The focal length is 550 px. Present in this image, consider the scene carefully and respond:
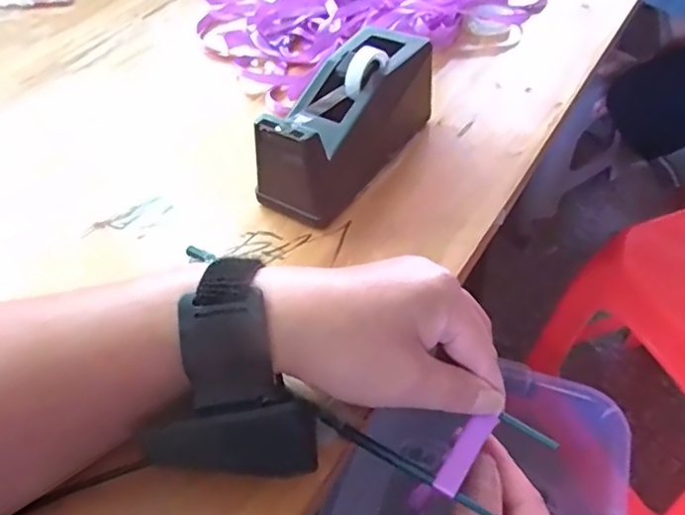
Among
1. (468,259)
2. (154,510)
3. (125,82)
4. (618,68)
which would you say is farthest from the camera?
(618,68)

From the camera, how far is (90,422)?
23.4 cm

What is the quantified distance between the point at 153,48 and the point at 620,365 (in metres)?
0.991

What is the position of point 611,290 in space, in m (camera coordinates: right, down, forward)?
(0.338, 0.042, 0.697)

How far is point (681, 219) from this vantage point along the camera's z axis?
2.267 feet

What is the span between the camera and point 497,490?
0.257m

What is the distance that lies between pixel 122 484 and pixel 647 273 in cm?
63.5

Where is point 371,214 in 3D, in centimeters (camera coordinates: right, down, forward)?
(2.0, -2.9, 37.6)

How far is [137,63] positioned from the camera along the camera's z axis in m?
0.552

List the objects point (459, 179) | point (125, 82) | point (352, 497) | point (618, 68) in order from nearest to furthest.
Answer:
1. point (459, 179)
2. point (125, 82)
3. point (352, 497)
4. point (618, 68)

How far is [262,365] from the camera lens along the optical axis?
0.236 metres

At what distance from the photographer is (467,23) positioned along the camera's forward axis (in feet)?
1.754

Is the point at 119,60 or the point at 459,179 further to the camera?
the point at 119,60

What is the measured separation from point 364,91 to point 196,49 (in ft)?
0.893

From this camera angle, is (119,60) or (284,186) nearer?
(284,186)

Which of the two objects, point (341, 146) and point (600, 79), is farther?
point (600, 79)

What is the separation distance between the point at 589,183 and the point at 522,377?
2.586 ft

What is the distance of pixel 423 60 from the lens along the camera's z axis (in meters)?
0.397

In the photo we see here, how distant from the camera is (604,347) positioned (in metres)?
1.108

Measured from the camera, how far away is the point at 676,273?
0.660m

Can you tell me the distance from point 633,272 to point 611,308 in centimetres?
5.4

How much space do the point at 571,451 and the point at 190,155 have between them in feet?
2.066

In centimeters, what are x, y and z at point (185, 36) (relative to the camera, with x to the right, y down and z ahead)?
(-16.3, -23.0, 57.5)
